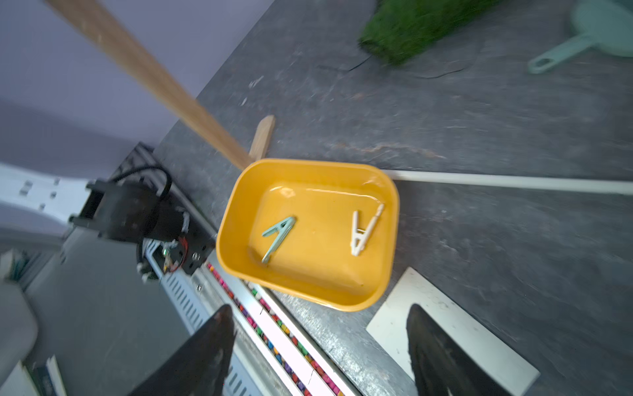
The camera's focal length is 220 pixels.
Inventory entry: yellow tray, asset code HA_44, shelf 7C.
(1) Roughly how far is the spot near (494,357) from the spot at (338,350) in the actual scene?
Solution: About 0.170m.
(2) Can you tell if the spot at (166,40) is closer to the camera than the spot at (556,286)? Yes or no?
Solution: No
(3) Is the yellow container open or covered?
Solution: It is open at the top, with no lid on it.
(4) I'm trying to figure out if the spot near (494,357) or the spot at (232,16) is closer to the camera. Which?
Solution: The spot near (494,357), it seems.
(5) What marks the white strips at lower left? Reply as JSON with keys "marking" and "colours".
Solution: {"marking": "rows of small dots", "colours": "multicoloured"}
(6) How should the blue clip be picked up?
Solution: Reach in from above and grip it gently across its narrow width, keeping clear of the container's walls.
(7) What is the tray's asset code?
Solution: HA_44
